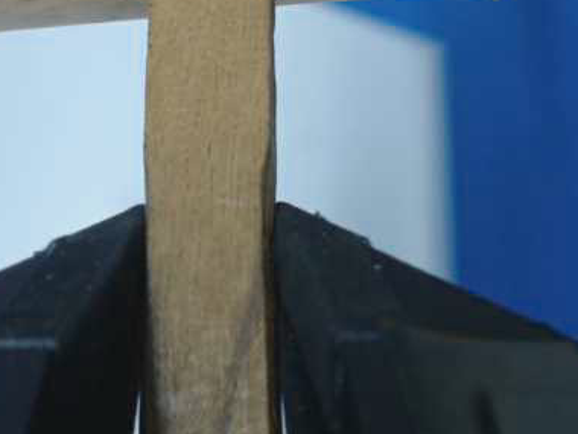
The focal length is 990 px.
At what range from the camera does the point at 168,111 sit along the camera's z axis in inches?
5.18

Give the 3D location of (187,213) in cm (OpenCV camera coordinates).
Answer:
(-1.3, 0.0, 12.7)

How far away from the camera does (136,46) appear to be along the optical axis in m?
0.41

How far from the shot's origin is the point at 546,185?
1.443 feet

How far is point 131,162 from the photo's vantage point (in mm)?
378

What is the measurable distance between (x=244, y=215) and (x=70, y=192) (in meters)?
0.25

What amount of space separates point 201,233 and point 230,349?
0.01 meters

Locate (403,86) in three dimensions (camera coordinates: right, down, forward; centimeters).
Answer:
(5.2, -5.9, 44.8)

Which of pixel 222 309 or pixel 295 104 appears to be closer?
pixel 222 309

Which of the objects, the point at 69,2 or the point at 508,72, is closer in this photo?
the point at 69,2

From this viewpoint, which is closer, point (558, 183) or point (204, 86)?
point (204, 86)

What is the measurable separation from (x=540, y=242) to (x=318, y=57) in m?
0.12

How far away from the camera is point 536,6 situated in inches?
20.10

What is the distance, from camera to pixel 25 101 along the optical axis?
37.8 centimetres

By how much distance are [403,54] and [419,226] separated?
0.317 feet

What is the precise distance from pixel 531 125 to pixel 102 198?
0.675ft

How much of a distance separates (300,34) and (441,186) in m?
0.10

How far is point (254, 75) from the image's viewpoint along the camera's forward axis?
0.13 meters

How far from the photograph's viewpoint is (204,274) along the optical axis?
4.92 inches

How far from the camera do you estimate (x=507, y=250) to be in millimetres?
412

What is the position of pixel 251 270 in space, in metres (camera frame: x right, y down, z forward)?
(-0.005, 0.007, 0.125)
